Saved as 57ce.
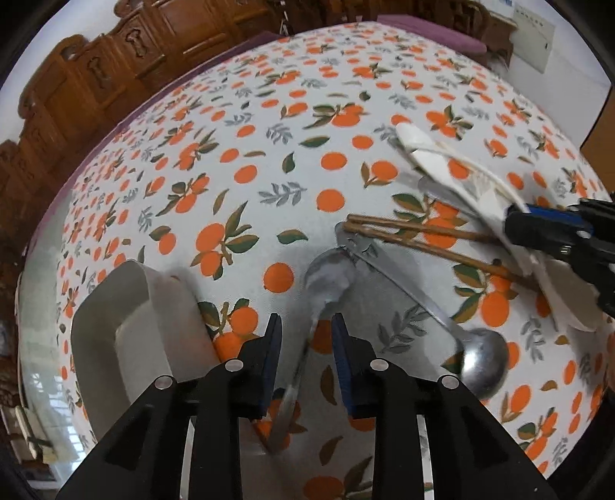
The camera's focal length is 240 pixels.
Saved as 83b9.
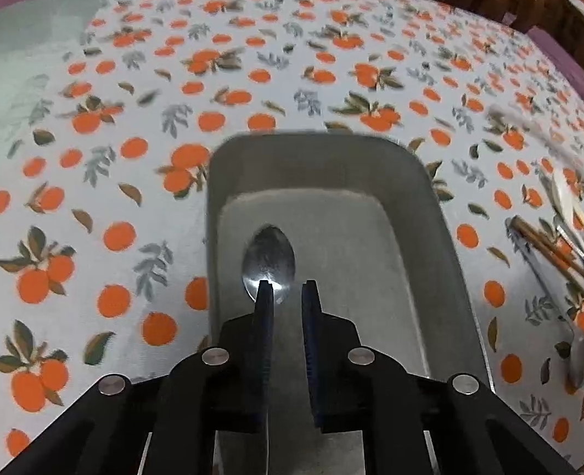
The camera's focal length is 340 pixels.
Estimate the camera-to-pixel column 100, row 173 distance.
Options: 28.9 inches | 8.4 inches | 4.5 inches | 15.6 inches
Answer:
8.4 inches
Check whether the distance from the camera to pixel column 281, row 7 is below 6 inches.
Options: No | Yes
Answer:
No
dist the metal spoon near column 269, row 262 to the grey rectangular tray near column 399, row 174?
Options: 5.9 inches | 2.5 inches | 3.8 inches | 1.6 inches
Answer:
3.8 inches
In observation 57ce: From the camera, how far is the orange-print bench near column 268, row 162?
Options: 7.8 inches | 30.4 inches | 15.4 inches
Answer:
7.8 inches
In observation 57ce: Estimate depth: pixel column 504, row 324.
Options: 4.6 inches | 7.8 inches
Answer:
4.6 inches
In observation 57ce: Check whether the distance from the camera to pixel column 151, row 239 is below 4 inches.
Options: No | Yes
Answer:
No
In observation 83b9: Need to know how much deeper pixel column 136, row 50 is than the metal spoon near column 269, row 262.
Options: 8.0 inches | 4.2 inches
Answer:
4.2 inches
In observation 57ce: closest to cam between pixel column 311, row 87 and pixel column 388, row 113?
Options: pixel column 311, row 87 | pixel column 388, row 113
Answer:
pixel column 388, row 113
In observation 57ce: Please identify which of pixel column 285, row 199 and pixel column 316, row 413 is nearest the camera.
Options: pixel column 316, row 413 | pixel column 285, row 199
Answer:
pixel column 316, row 413
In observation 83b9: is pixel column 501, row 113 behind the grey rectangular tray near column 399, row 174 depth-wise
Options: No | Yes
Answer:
Yes
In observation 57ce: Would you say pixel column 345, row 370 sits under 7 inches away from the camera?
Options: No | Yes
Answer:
Yes
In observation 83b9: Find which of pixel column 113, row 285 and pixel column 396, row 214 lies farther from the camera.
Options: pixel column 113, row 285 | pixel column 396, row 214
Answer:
pixel column 396, row 214
